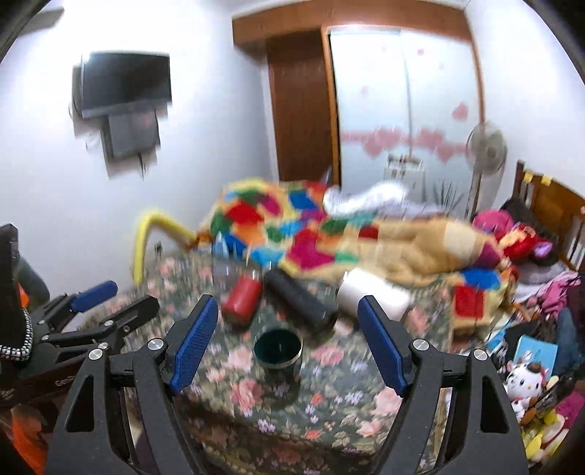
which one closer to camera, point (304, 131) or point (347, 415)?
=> point (347, 415)
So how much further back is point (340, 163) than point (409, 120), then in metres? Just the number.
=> 0.49
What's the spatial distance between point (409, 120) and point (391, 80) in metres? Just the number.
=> 0.43
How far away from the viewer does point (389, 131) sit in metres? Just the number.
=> 1.81
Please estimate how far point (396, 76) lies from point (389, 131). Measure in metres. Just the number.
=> 0.58
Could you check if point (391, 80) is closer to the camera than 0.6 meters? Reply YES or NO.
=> NO.
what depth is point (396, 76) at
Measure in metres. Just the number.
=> 1.50
